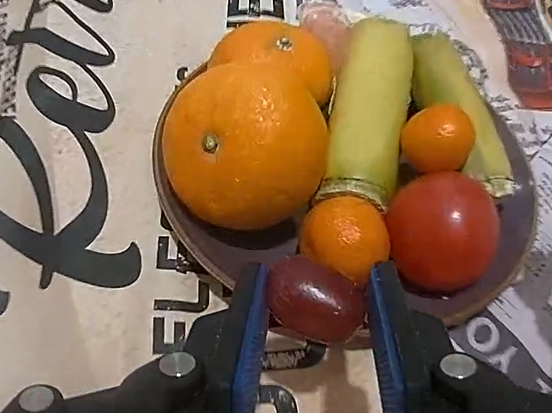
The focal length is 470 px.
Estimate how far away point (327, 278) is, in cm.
11.7
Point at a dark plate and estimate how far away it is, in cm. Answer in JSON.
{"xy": [219, 251], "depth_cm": 18.2}
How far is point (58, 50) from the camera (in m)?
0.245
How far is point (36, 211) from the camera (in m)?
0.188
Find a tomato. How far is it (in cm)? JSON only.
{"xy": [441, 219], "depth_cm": 17.6}
